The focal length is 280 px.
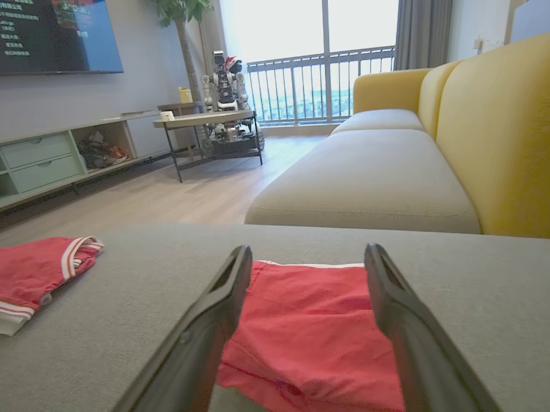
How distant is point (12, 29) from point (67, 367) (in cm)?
275.8

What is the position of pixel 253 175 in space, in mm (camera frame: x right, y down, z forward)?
(-167, -242, 2321)

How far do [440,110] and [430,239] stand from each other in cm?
128.0

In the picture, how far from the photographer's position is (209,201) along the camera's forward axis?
1.872 metres

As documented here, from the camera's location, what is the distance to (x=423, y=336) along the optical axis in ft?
0.216

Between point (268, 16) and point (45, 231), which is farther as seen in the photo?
point (268, 16)

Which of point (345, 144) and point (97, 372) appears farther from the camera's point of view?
point (345, 144)

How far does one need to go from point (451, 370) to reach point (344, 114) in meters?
4.209

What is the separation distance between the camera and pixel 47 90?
2361 mm

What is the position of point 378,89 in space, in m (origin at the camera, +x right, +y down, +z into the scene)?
(0.980, -1.103, 2.673)

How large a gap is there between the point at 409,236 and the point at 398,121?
1.608 meters

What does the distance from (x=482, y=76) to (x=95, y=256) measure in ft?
3.303

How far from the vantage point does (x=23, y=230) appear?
1.793m

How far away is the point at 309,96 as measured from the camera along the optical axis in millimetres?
4055

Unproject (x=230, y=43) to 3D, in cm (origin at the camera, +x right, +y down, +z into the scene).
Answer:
(-57.6, -215.1, 396.5)

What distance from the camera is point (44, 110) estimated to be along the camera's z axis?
2.343 m

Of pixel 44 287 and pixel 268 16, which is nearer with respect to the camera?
pixel 44 287

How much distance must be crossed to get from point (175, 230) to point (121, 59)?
306.9 centimetres

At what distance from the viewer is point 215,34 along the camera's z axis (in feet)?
12.794

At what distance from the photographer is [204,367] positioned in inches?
2.69

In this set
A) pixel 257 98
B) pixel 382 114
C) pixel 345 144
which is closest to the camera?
pixel 345 144

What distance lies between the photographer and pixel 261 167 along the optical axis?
8.360ft

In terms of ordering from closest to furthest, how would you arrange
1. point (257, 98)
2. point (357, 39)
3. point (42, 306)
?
point (42, 306)
point (357, 39)
point (257, 98)
